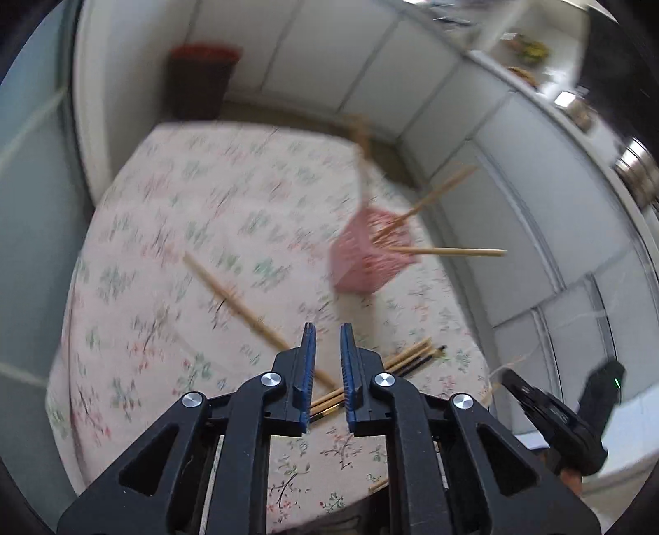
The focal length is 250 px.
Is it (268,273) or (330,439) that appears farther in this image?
(268,273)

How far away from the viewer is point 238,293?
0.930 feet

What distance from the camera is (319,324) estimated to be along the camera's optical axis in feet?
1.02

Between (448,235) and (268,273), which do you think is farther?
(448,235)

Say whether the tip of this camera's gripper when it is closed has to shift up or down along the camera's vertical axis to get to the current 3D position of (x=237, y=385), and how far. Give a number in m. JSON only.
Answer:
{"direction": "down", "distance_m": 0.086}

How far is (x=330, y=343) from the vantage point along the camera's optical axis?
0.30 m

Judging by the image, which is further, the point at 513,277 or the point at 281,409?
the point at 513,277

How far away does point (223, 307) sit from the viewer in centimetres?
26.6

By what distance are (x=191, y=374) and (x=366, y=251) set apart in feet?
0.77

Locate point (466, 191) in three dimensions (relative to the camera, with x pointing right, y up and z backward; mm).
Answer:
(560, 318, -901)

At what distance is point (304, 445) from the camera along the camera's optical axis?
0.734ft

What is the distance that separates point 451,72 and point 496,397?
1.48m

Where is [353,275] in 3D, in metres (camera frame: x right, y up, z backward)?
(0.031, -0.008, -0.334)

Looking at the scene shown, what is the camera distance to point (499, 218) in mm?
763

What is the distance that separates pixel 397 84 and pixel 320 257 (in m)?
1.12

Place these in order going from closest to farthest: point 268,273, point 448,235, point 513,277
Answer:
point 268,273
point 513,277
point 448,235

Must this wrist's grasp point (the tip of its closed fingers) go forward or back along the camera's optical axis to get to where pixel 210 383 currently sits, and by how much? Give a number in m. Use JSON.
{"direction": "forward", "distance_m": 0.088}

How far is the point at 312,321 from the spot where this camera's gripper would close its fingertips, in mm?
181

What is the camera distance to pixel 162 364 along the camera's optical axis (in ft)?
0.67

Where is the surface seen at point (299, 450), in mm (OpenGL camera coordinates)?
(-32, -193, -219)

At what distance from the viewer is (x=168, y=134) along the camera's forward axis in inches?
13.86

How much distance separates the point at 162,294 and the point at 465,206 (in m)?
1.04

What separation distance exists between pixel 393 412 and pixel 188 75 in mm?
983

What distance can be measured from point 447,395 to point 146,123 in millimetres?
1066

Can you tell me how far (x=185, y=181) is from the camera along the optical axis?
0.33 metres

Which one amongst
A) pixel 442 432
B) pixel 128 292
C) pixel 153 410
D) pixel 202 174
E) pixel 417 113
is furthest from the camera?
pixel 417 113

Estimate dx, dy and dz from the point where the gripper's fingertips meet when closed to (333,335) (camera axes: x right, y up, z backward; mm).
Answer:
(4, -48, -180)
